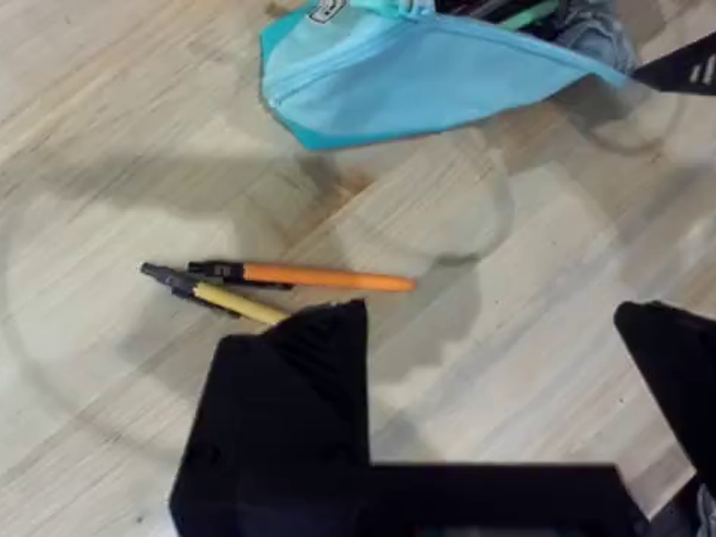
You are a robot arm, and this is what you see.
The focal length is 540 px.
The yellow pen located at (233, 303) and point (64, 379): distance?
Looks like 0.107 metres.
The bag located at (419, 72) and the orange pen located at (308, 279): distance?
Looks like 0.141 metres.
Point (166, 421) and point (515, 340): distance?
Looks like 0.245 metres.
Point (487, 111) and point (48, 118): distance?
Looks like 0.260 metres.
